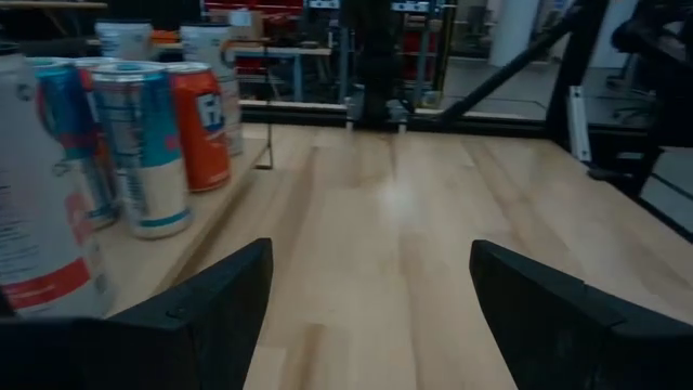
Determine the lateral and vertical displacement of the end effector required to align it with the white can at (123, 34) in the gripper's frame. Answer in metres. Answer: 0.257 to the left and 0.095 up
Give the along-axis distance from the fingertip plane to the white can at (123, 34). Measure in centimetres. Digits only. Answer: 32.0
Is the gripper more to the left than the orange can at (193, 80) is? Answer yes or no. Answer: No
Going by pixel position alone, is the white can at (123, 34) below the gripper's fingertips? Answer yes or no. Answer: No
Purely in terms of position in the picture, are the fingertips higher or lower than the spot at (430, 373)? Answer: Higher
